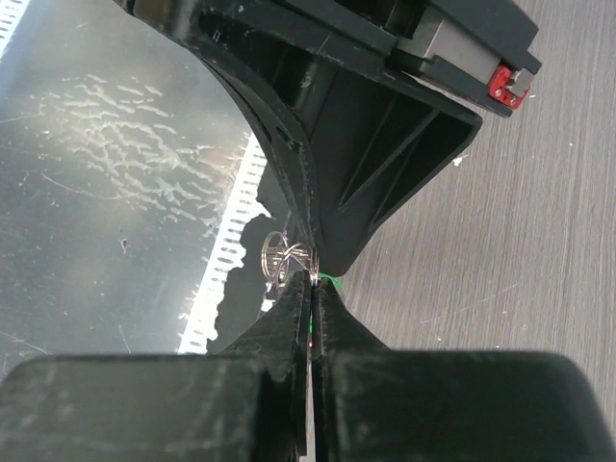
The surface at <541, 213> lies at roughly 42.8 centimetres from the camera.
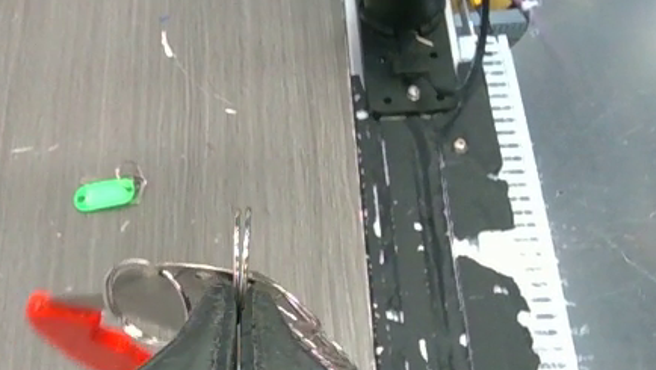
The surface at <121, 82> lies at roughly 53.2 centimetres from the camera.
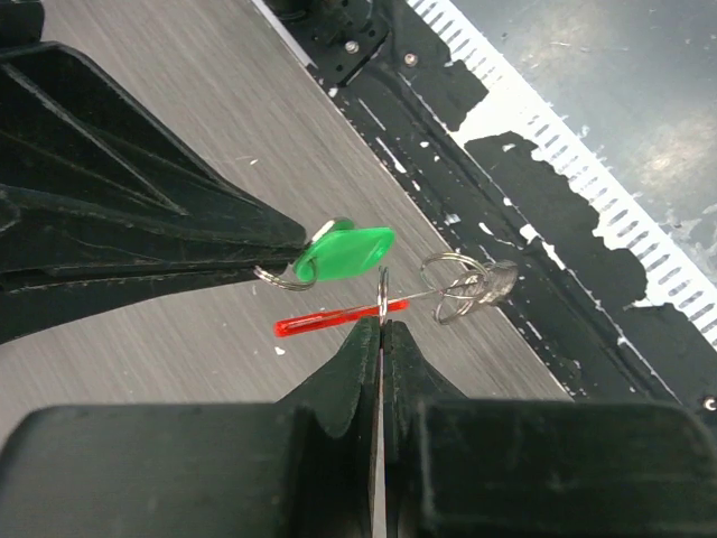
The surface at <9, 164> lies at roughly 10.6 centimetres from the camera.
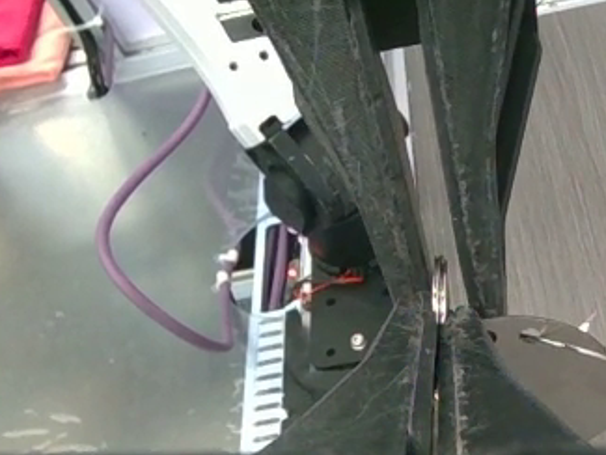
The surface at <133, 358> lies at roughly 60.6 centimetres from the camera.
